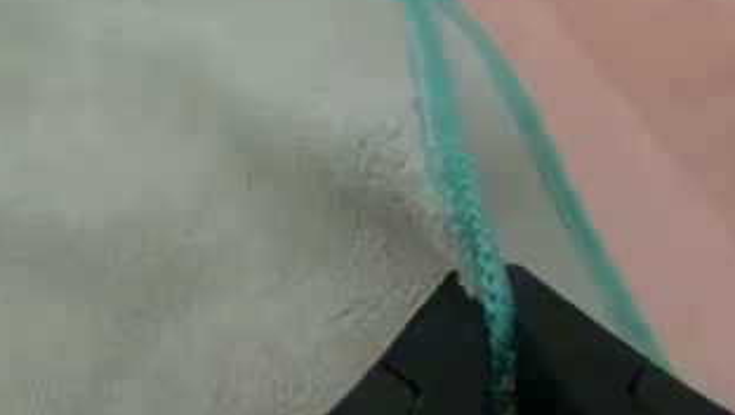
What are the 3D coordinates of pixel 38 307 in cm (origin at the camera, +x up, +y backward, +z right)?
(-2.6, -20.2, -8.4)

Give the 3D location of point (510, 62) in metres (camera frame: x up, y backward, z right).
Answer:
(0.046, -0.239, 0.046)

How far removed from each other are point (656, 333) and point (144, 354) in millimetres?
124

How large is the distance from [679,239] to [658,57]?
0.217 feet

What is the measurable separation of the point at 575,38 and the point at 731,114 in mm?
55

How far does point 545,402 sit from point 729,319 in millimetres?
123

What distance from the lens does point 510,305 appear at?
9.1 centimetres

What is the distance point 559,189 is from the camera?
20.4 centimetres

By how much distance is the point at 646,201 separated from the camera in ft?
0.660

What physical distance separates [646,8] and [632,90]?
38 millimetres

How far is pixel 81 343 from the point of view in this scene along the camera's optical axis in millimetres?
196

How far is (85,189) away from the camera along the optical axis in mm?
220

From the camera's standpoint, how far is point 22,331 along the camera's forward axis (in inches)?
7.82

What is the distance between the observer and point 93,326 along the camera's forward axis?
0.198 meters

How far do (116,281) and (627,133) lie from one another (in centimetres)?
14.7

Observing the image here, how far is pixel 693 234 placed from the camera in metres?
0.193

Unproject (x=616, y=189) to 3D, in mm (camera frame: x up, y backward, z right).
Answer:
(5, -206, 68)

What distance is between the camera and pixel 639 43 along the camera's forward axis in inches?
9.23
